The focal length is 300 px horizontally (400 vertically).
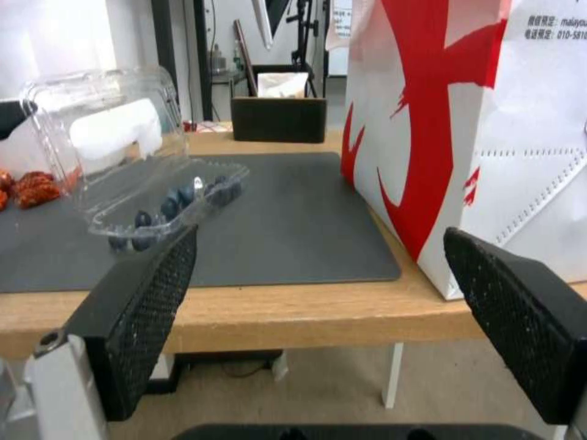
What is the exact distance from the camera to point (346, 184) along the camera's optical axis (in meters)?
0.467

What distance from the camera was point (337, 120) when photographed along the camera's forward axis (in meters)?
2.700

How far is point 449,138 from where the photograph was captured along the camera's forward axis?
213 millimetres

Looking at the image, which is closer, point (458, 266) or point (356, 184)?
point (458, 266)

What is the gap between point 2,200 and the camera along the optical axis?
15.74 inches

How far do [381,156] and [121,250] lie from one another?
0.946ft

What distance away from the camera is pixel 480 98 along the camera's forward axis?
0.185 meters

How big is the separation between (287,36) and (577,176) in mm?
2567

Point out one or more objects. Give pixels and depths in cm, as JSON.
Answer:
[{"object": "container", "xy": [166, 211], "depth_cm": 37.9}]

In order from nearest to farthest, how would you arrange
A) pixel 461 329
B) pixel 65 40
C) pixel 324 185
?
pixel 461 329
pixel 324 185
pixel 65 40

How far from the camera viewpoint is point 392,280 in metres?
0.255

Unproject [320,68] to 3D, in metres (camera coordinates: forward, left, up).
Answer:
(2.489, -0.231, 0.983)

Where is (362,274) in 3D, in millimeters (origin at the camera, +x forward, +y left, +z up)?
(265, -62, -35)

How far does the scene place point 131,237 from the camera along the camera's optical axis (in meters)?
0.306

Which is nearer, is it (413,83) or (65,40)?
(413,83)

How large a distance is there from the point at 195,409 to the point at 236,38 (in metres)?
2.201

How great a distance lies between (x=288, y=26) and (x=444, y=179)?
2547 millimetres

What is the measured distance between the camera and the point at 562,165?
0.203 meters
